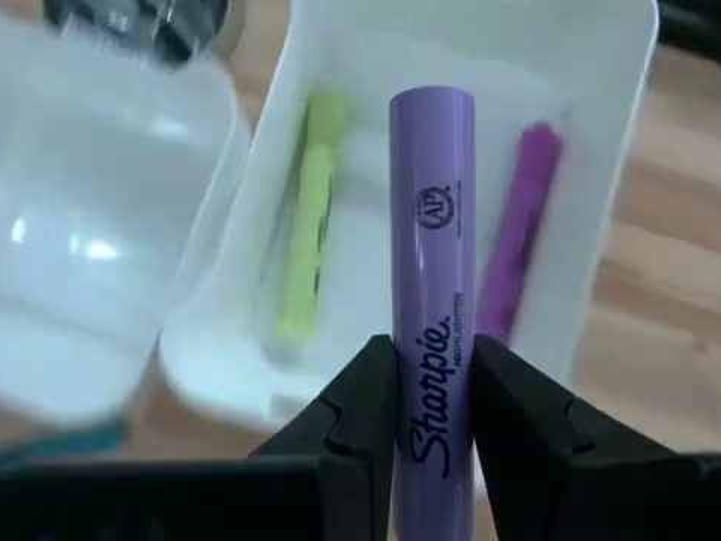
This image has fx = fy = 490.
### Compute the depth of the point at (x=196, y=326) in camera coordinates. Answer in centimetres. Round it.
Approx. 18 cm.

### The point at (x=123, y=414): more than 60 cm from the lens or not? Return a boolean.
False

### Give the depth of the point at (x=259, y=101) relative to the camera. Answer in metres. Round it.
Approx. 0.26 m.

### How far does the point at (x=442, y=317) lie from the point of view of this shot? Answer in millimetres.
Approx. 89 mm.

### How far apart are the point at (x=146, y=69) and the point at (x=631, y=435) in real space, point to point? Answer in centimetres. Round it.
Approx. 22 cm.

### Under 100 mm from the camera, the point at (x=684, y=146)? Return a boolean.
False

